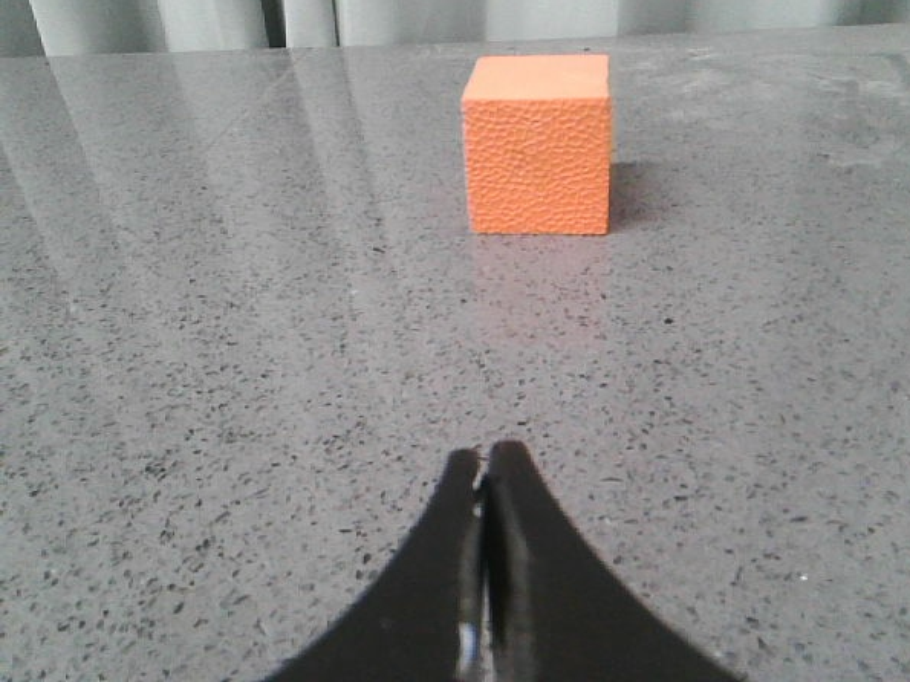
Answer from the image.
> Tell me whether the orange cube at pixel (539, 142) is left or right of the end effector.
right
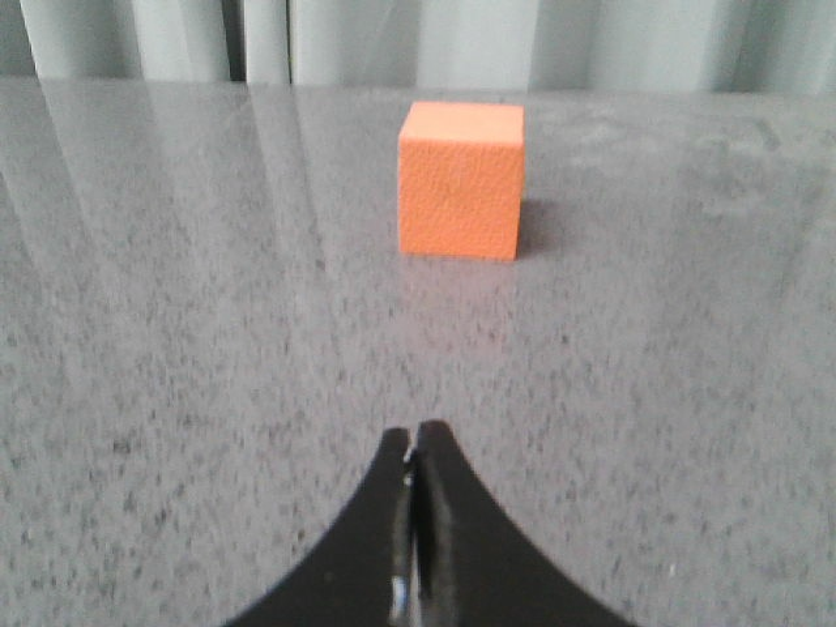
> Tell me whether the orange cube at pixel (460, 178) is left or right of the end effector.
right
